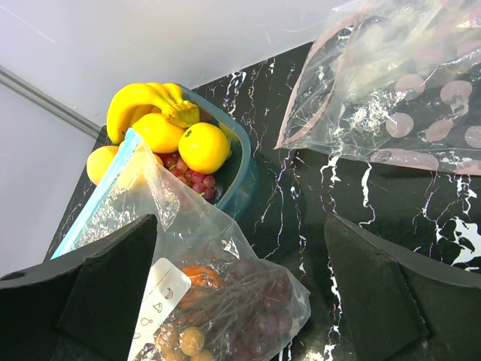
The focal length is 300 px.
the bag @ (386, 89) left/right of gripper: right
TCP approach offset of the bag @ (386, 89): 19.0 centimetres
